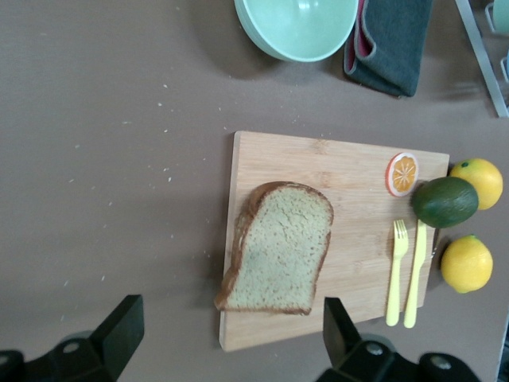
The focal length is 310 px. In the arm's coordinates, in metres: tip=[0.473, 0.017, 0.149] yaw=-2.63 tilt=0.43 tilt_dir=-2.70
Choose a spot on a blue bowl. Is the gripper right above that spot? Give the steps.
Blue bowl: pixel (303, 31)
Spot straight below the gripper: (177, 232)
Offset right in the picture: about 0.124 m
Offset up in the picture: about 0.194 m
Picture right, in the arm's axes = (cos(yaw), sin(yaw)) = (cos(-2.63), sin(-2.63)) = (-0.872, -0.490)
Picture up, in the arm's axes = (-sin(yaw), cos(yaw)) = (0.490, -0.872)
Move = offset right * picture right + offset up * picture up = 0.124 * (-0.872, -0.490) + 0.194 * (0.490, -0.872) = (-0.013, -0.230) m
Target = tip + move = (0.473, 0.017) + (-0.013, -0.230) = (0.460, -0.213) m
Distance to move = sqrt((-0.013)^2 + (-0.230)^2) = 0.230 m
Lined up (within 0.02 m)? 0.230 >= 0.02, so no
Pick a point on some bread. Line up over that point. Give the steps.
Bread: pixel (281, 239)
Spot straight below the gripper: (177, 232)
Offset right in the picture: about 0.100 m
Offset up in the picture: about -0.012 m
Picture right, in the arm's axes = (cos(yaw), sin(yaw)) = (cos(-2.63), sin(-2.63)) = (-0.872, -0.490)
Picture up, in the arm's axes = (-sin(yaw), cos(yaw)) = (0.490, -0.872)
Move = offset right * picture right + offset up * picture up = 0.100 * (-0.872, -0.490) + (-0.012) * (0.490, -0.872) = (-0.093, -0.039) m
Target = tip + move = (0.473, 0.017) + (-0.093, -0.039) = (0.380, -0.022) m
Distance to move = sqrt((-0.093)^2 + (-0.039)^2) = 0.101 m
Lined up already (within 0.02 m)? 0.101 >= 0.02, so no
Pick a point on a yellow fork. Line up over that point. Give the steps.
Yellow fork: pixel (400, 251)
Spot straight below the gripper: (177, 232)
Offset right in the picture: about 0.287 m
Offset up in the picture: about -0.058 m
Picture right, in the arm's axes = (cos(yaw), sin(yaw)) = (cos(-2.63), sin(-2.63)) = (-0.872, -0.490)
Picture up, in the arm's axes = (-sin(yaw), cos(yaw)) = (0.490, -0.872)
Move = offset right * picture right + offset up * picture up = 0.287 * (-0.872, -0.490) + (-0.058) * (0.490, -0.872) = (-0.279, -0.090) m
Target = tip + move = (0.473, 0.017) + (-0.279, -0.090) = (0.194, -0.073) m
Distance to move = sqrt((-0.279)^2 + (-0.090)^2) = 0.293 m
Lined up already (within 0.02 m)? 0.293 >= 0.02, so no
